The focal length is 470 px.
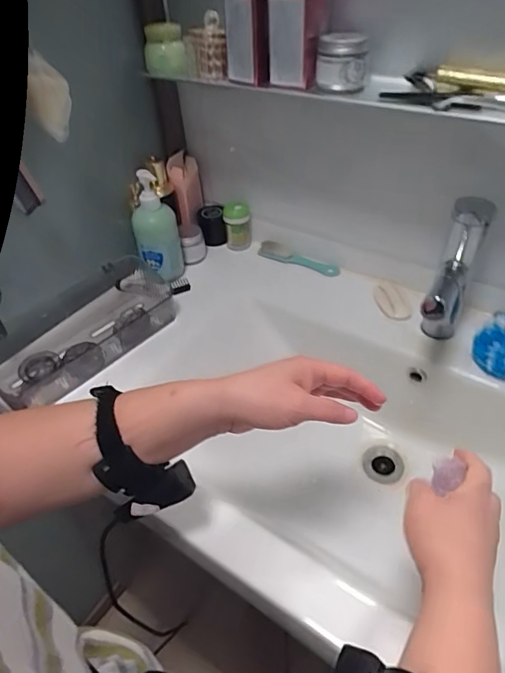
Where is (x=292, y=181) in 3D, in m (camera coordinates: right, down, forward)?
(0.063, -0.243, 0.735)

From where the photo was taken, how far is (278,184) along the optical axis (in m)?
0.761

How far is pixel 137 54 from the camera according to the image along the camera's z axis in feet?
2.344

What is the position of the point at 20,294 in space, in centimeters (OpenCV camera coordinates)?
(-36.1, -6.6, 73.1)

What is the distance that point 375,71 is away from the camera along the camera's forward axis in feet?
1.839

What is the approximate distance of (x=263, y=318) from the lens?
770 millimetres

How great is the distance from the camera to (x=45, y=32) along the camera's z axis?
709 millimetres

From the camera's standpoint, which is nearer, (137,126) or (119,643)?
(119,643)

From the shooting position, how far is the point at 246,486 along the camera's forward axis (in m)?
0.689

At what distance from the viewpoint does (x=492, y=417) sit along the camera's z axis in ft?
2.103

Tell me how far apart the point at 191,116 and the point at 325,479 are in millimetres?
615

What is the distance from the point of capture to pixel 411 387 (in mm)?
687

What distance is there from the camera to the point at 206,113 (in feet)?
2.421

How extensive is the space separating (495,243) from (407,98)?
0.772 feet

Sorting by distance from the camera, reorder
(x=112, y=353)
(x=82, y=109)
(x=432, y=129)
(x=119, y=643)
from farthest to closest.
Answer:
(x=82, y=109), (x=112, y=353), (x=432, y=129), (x=119, y=643)

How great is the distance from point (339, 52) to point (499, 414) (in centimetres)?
49.8

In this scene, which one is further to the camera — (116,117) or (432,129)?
(116,117)

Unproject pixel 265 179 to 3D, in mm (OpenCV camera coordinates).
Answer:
(22, -259, 771)

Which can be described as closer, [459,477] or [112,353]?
[459,477]

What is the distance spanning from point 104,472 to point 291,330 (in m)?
0.427

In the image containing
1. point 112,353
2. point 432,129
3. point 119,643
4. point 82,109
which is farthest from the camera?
point 82,109

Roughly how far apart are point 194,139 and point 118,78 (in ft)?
0.475

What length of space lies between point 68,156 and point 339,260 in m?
0.490
